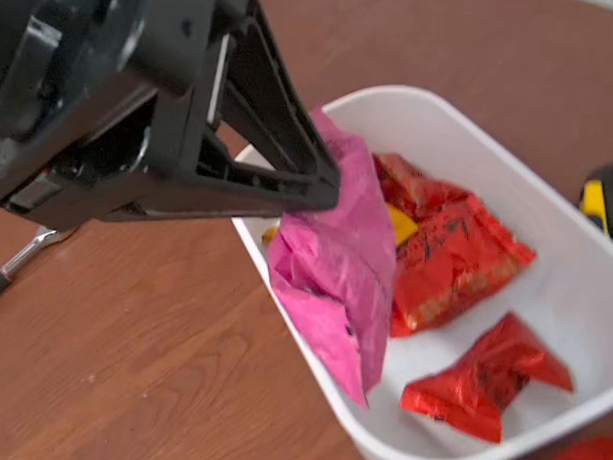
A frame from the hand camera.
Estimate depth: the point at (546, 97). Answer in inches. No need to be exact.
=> The point at (546, 97) sits 18 inches from the camera.
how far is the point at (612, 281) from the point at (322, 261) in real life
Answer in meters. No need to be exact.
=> As the crow flies, the point at (322, 261) to the point at (612, 281) is 0.18 meters.
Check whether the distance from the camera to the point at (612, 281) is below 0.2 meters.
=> nope
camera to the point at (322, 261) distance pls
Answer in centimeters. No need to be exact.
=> The estimated depth of the point at (322, 261) from the camera is 19 centimeters.
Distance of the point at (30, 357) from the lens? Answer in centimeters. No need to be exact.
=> The estimated depth of the point at (30, 357) from the camera is 37 centimeters.
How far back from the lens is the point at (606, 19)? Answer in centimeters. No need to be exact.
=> The range from the camera to the point at (606, 19) is 52 centimeters.
